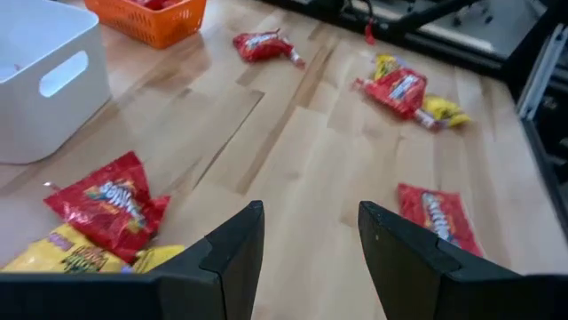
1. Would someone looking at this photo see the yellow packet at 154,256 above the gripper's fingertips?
No.
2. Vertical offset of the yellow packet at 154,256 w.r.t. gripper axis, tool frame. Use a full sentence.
In gripper coordinates, the vertical delta from the gripper's pointing axis to the yellow packet at 154,256 is 7.5 cm down.
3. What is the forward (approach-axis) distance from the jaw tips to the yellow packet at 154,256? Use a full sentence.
The forward distance from the fingertips along the gripper's axis to the yellow packet at 154,256 is 6.9 cm.
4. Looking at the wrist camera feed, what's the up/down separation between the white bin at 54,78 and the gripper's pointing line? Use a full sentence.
Looking through the wrist camera, the vertical separation between the gripper's forward line and the white bin is 4.0 cm up.
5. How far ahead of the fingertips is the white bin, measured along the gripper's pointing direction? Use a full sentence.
The approach depth from the fingertips to the white bin is about 15.1 cm.
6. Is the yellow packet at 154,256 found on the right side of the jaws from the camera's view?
no
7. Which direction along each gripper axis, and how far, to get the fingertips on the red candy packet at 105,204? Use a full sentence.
The fingertips will meet the red candy packet at 105,204 after a gripper-frame move of 14.6 cm left, 4.7 cm down and 9.3 cm forward.
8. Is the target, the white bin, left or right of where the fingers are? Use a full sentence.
Measured against the claw, the white bin lies left.
